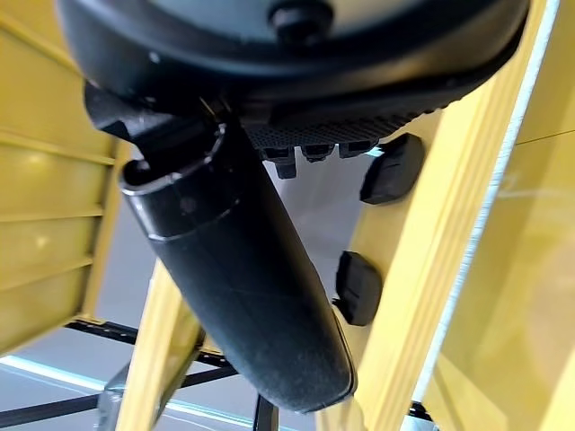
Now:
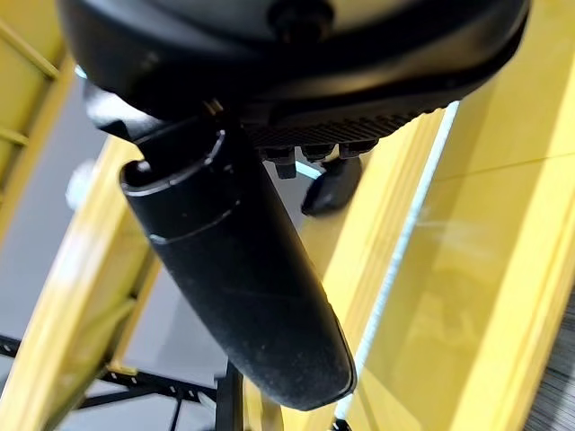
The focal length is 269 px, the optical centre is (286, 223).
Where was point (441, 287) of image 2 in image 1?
[532, 266]
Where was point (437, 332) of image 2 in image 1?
[527, 316]
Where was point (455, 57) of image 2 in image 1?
on the gripper
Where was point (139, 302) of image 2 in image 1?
hidden
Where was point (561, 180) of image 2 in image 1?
out of view
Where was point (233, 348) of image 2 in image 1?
on the gripper
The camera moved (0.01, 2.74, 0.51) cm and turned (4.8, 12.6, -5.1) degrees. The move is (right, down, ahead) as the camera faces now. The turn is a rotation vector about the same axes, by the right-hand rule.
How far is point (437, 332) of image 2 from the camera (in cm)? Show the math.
Match in image 1: (527, 316)
Lens distortion: small
With the camera's turn undone = (527, 316) rotated by (-4.8, -12.6, 5.1) degrees = (434, 343)
Shift in y = 343 - 332 = 11 px
Pixels from centre = 343 - 223 = 120 px
Depth = (focal length * move down - pixels from centre * move ahead) / shift = (269 * 2.74 - 120 * 0.51) / 11 = (737.06 - 61.2) / 11 = 675.86 / 11 = 61.4 cm
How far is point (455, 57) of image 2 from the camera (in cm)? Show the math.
Match in image 1: it moves with the camera, so can't triangulate
Depth ≈ 5.4 cm
